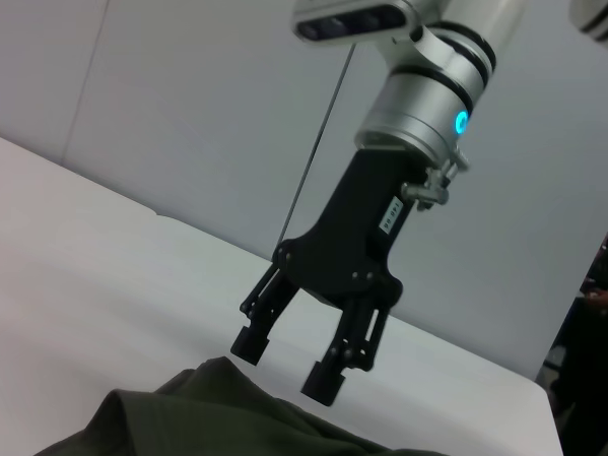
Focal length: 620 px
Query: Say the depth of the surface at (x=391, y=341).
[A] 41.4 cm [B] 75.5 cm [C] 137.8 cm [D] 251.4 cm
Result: B
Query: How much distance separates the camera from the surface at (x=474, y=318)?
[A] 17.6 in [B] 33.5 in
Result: B
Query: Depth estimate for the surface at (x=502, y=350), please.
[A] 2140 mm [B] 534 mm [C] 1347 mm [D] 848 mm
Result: D
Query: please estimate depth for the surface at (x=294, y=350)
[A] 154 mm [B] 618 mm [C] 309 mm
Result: B
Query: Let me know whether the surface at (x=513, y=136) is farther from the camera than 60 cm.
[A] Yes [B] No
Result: A
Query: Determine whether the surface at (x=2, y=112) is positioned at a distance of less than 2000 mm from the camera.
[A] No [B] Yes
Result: B
